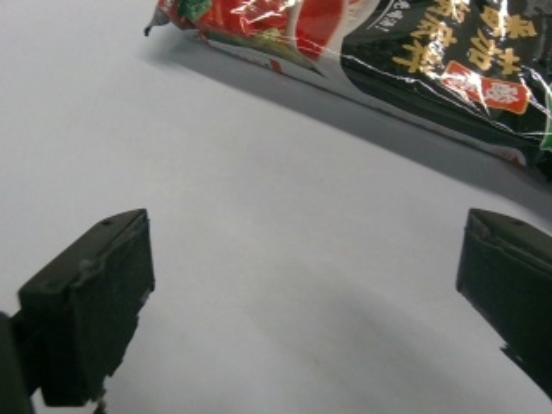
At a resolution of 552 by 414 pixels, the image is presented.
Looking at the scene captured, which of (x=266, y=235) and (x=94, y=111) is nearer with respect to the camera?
(x=266, y=235)

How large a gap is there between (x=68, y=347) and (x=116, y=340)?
13 millimetres

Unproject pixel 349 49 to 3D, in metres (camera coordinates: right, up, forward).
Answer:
(0.031, 0.067, 0.159)

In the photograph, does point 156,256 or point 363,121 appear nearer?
point 156,256

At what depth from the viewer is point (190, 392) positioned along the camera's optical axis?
0.411ft

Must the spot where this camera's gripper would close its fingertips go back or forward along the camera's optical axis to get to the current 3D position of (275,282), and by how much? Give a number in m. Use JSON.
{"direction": "forward", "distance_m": 0.031}

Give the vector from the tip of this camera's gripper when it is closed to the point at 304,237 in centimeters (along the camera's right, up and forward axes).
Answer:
(0.3, -0.6, 4.0)

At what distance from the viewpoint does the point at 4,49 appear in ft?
0.691

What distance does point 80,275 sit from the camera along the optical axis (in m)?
0.065

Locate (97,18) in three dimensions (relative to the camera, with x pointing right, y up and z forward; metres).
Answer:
(-0.108, 0.114, 0.224)

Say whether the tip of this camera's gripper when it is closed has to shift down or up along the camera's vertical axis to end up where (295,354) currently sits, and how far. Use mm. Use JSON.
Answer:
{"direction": "down", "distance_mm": 45}

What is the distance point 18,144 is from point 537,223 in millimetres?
235

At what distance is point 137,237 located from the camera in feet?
0.276

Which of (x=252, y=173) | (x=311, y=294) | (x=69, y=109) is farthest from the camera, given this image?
(x=69, y=109)

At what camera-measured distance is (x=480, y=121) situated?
5.70 inches

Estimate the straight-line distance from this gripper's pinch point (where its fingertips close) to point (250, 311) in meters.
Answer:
0.045

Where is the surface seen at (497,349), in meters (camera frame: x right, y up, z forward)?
(0.078, -0.050, 0.132)

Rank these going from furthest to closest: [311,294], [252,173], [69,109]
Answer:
[69,109], [252,173], [311,294]

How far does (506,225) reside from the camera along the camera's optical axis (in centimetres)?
8.3

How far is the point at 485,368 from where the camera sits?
0.421ft

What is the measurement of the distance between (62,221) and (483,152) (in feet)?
0.617

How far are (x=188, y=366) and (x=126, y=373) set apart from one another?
2.1cm

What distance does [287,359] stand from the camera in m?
0.130

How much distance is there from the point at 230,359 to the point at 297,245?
4.9cm

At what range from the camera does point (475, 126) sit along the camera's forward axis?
14.7 cm

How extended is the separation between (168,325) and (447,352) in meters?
0.100
